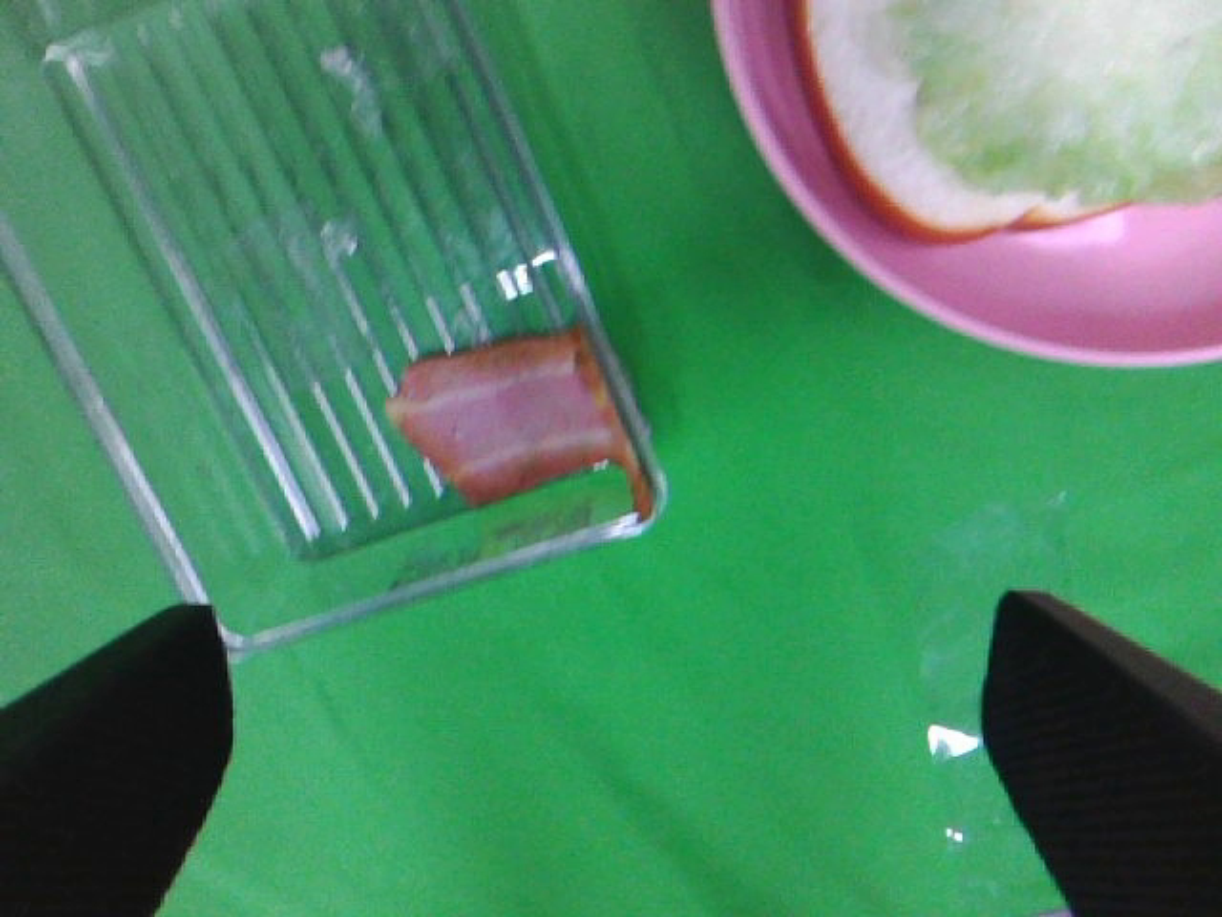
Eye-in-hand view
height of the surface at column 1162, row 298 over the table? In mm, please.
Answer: 16mm
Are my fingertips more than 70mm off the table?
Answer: Yes
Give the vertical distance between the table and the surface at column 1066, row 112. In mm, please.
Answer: 27mm
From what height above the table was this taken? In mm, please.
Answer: 275mm
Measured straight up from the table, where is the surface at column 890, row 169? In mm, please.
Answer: 24mm
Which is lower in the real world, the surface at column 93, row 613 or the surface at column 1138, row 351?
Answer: The surface at column 93, row 613
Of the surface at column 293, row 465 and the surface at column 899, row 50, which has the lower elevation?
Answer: The surface at column 293, row 465
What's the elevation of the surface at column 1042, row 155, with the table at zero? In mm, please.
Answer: 28mm
